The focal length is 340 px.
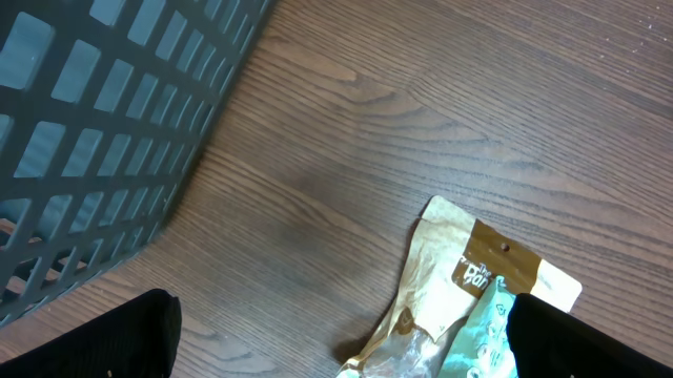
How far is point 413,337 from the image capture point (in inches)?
10.97

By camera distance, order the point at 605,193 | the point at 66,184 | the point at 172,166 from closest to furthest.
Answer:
the point at 66,184 → the point at 172,166 → the point at 605,193

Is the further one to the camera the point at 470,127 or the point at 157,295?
the point at 470,127

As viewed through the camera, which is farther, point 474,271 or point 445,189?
point 445,189

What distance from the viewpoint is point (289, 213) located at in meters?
0.326

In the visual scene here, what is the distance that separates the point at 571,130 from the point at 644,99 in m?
0.067

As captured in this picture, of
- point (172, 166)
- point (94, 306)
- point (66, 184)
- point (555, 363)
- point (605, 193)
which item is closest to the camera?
point (555, 363)

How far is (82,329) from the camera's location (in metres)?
0.069

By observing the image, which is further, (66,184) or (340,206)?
(340,206)

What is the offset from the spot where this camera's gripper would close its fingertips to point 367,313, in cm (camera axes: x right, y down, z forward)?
(2.8, 8.3, 22.7)

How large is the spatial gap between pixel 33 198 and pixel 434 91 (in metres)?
0.292

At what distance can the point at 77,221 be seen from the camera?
7.32 inches

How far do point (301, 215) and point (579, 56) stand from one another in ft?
0.954

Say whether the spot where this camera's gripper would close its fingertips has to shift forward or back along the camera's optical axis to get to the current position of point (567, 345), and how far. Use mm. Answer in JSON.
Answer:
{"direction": "back", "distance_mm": 24}

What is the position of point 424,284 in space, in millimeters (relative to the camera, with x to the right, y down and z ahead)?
(71, 78, 284)

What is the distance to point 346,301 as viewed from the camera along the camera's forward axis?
0.324 m

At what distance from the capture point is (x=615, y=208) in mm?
302

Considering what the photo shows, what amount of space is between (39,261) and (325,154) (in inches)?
8.54

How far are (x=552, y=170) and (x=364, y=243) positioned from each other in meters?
0.182

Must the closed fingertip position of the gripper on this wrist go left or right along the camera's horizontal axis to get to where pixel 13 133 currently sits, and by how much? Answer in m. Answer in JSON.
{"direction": "left", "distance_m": 0.122}

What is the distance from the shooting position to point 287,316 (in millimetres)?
329

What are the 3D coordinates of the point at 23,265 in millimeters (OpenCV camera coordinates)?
(-158, 38, 170)

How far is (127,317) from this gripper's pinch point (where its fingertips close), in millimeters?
51

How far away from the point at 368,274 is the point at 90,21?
269 millimetres

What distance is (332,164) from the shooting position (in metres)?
0.322

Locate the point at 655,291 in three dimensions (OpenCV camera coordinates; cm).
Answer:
(28.1, 9.0, 30.0)

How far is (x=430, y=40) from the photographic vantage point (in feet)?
1.025
